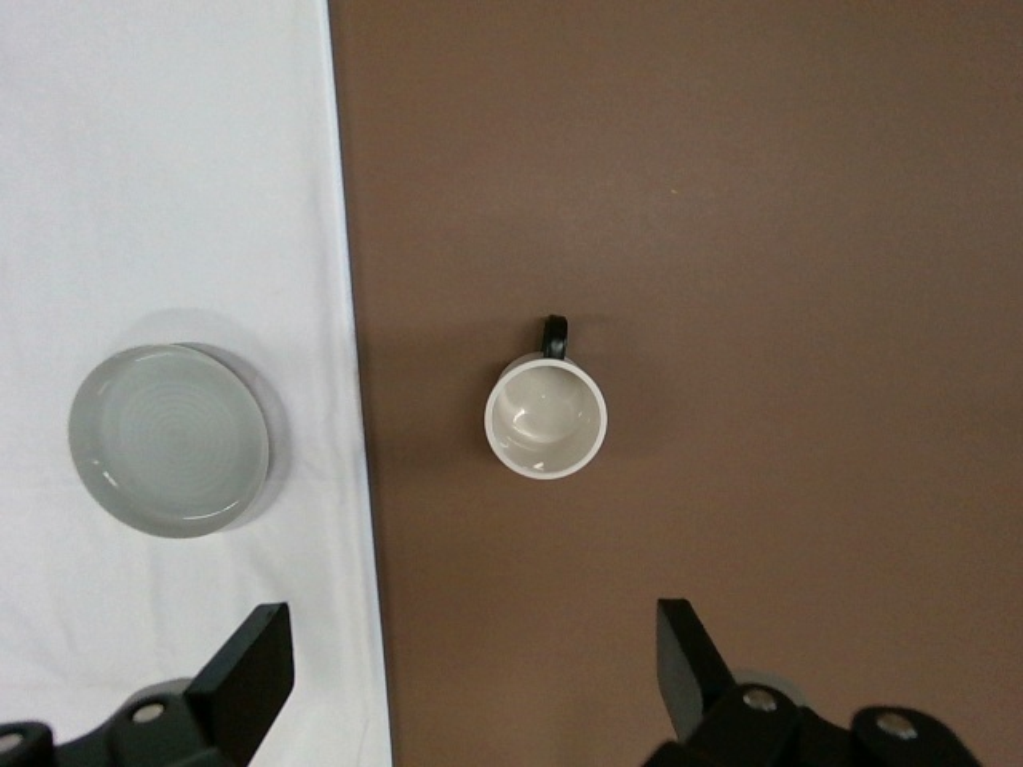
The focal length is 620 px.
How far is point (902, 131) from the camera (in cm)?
51.4
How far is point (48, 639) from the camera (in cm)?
61.9
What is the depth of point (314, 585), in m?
0.602
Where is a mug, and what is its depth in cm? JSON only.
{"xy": [547, 419], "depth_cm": 56.3}
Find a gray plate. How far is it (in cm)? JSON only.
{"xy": [170, 438], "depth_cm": 57.1}
